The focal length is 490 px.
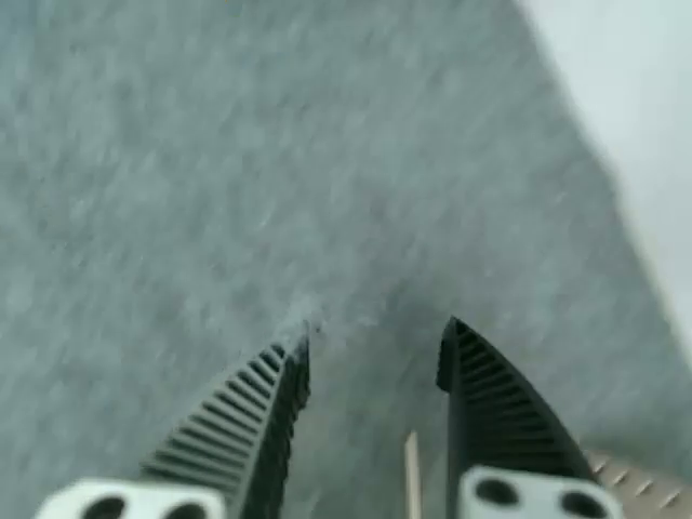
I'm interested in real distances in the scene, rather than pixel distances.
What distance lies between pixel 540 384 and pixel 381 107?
22.4 cm

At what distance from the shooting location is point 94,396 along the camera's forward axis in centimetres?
25.5

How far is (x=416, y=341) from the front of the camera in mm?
319

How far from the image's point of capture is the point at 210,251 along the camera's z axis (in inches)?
10.95

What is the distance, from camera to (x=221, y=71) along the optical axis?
11.36 inches

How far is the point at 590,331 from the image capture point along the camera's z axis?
0.37 meters

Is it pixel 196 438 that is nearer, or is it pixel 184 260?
pixel 196 438

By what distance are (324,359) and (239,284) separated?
6.9 centimetres

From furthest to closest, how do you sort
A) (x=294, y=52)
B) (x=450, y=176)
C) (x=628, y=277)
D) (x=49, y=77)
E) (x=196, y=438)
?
(x=628, y=277), (x=450, y=176), (x=294, y=52), (x=49, y=77), (x=196, y=438)

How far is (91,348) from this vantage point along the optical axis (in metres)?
0.26

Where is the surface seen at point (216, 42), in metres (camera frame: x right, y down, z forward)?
(-0.076, -0.129, 0.289)

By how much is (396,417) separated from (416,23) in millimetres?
266

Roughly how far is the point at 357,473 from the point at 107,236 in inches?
7.89

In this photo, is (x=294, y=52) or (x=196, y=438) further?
(x=294, y=52)

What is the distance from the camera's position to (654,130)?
342 mm

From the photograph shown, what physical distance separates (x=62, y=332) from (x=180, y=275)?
0.06m

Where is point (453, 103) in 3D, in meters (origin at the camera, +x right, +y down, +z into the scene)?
(0.076, -0.110, 0.343)

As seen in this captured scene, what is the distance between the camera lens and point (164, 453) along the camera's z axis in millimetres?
84

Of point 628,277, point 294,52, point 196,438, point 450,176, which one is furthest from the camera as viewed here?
point 628,277

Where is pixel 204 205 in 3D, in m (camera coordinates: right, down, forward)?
(-0.080, -0.031, 0.279)

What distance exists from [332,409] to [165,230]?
143mm

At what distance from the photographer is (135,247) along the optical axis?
26.5 centimetres

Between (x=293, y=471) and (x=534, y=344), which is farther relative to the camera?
(x=534, y=344)
